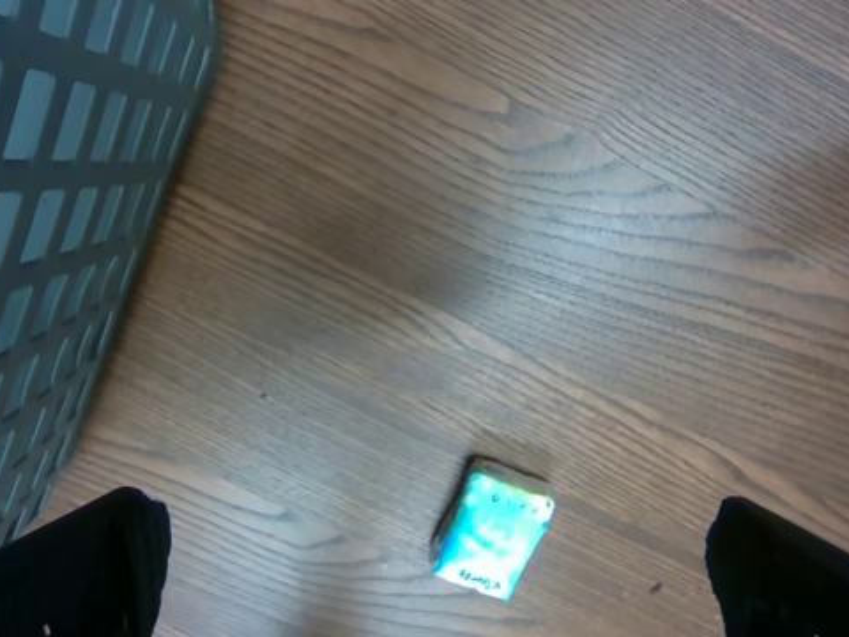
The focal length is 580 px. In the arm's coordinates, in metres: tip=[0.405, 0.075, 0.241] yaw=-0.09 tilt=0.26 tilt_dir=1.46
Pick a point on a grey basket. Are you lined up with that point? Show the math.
Grey basket: pixel (34, 96)
Where the gripper would land: (429, 295)
Offset right in the image ≈ -0.112 m
Offset up in the image ≈ 0.081 m
Image right, in the arm's axes = (cos(yaw), sin(yaw)) = (cos(-0.09), sin(-0.09)) = (0.996, -0.090)
Image up, in the arm's axes = (-sin(yaw), cos(yaw)) = (0.090, 0.996)
Move = offset right × image right + offset up × image up = -0.112 × (0.996, -0.090) + 0.081 × (0.090, 0.996) = (-0.104, 0.091) m
New position = tip + move = (0.405, 0.075) + (-0.104, 0.091) = (0.301, 0.166) m
Length of the move = √((-0.104)² + 0.091²) = 0.138 m
Lined up (within 0.02 m)? 0.138 ≥ 0.02, so no
